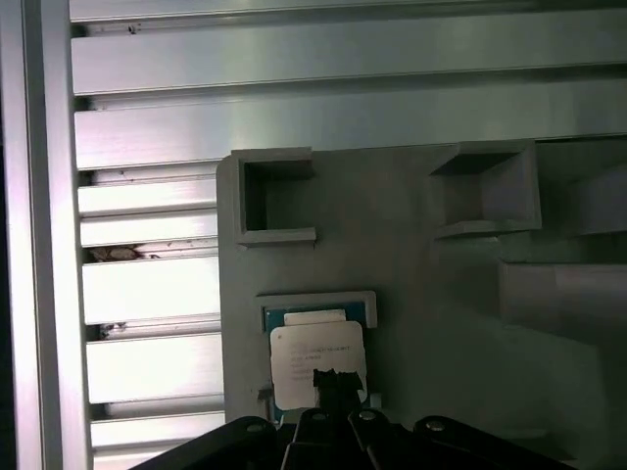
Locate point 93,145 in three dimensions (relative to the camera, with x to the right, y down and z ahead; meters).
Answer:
(-0.114, -0.049, 0.199)

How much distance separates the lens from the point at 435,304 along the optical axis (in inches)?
7.68

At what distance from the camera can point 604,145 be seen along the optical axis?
203mm

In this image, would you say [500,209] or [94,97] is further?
[94,97]

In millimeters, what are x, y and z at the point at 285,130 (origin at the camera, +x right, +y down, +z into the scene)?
(-15, -57, 202)

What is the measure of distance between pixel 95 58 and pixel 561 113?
0.821ft

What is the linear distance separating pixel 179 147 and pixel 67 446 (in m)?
0.16

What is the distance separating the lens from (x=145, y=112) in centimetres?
20.1

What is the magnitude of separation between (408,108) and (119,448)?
23.1 cm

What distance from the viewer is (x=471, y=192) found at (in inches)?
7.78

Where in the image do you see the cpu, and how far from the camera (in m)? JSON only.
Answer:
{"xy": [315, 348], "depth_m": 0.178}

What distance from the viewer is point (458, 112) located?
205 millimetres

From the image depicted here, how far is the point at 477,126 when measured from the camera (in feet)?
0.67

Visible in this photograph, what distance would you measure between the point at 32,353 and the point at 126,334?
0.153 ft

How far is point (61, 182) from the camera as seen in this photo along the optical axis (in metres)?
0.20

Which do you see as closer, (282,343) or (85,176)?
(282,343)

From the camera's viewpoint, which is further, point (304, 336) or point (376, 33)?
point (376, 33)

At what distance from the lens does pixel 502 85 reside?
0.21 metres
